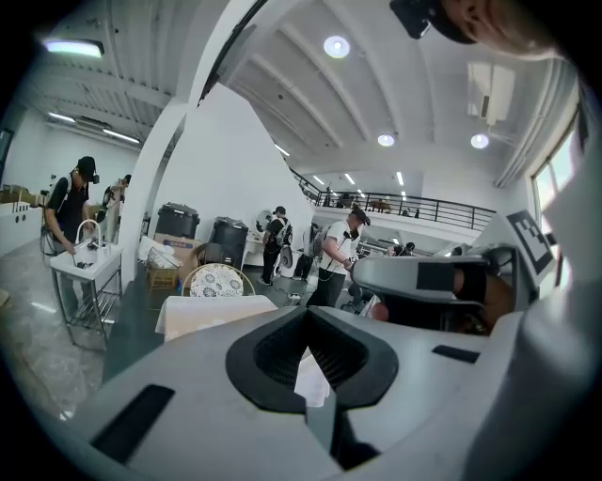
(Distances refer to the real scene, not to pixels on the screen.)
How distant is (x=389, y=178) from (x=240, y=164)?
23.078 ft

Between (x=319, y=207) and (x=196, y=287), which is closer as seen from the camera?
(x=196, y=287)

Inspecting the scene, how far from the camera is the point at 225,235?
2.045m

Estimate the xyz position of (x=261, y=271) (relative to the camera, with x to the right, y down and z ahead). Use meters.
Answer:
(-1.027, 0.838, 3.415)

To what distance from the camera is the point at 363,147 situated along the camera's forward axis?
18.407ft

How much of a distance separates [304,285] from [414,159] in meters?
6.320

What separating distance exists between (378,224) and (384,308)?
5.442m

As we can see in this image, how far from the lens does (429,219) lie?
4064mm

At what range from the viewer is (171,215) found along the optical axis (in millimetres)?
1447

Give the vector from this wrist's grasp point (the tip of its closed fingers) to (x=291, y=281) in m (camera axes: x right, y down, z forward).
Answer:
(-0.310, 1.024, 3.351)

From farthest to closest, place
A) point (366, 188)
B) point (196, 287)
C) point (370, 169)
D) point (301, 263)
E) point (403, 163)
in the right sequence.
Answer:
1. point (366, 188)
2. point (370, 169)
3. point (403, 163)
4. point (301, 263)
5. point (196, 287)

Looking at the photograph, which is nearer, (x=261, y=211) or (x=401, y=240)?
(x=261, y=211)

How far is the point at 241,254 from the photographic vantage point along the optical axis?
232.7 centimetres

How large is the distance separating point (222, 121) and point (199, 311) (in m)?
3.229

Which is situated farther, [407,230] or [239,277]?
[407,230]

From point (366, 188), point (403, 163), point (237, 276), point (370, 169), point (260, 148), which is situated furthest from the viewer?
point (366, 188)

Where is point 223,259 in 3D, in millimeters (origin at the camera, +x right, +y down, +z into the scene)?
(-1201, 322, 1966)

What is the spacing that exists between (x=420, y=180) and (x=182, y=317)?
8468 mm

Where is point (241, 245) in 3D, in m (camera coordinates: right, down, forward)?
(-1.039, 0.121, 2.273)

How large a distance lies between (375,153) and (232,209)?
20.468 ft

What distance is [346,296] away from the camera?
11.557ft

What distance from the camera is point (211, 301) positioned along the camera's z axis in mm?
663

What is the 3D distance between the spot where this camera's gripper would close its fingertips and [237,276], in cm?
114.4

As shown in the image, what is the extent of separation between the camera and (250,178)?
284.3cm

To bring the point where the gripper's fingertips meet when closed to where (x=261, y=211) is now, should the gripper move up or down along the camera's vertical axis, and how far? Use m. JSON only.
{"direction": "up", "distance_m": 0.676}

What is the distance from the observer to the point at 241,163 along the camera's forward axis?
260.8cm

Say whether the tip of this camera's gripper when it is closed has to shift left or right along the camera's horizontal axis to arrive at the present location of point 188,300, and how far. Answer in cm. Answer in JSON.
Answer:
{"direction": "left", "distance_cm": 59.9}
